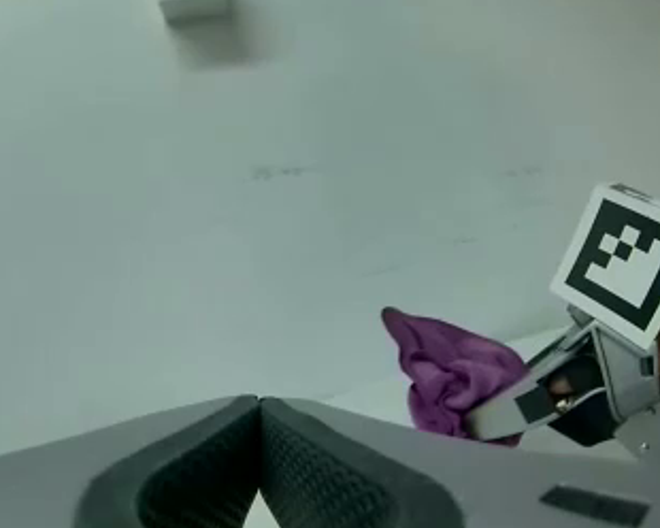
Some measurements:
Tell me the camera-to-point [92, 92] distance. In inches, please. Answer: 11.6 inches
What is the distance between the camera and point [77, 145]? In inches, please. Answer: 11.8 inches
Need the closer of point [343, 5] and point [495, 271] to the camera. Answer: Point [343, 5]
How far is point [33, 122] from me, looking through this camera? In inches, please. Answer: 10.7 inches
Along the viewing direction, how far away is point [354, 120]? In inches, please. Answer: 16.2 inches
